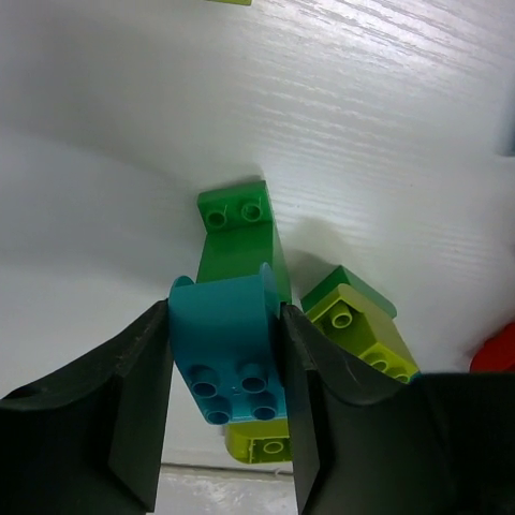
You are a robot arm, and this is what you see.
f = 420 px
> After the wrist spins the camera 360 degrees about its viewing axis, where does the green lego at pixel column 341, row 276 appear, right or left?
Right
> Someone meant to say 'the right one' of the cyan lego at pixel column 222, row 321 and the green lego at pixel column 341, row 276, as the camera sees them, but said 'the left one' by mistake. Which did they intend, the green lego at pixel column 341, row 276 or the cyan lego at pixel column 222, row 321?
The green lego
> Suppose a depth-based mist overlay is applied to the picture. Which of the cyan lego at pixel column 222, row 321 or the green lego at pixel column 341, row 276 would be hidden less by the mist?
The cyan lego
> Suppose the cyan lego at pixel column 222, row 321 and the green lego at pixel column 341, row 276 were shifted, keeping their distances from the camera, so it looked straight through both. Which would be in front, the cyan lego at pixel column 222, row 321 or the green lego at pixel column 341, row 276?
The cyan lego
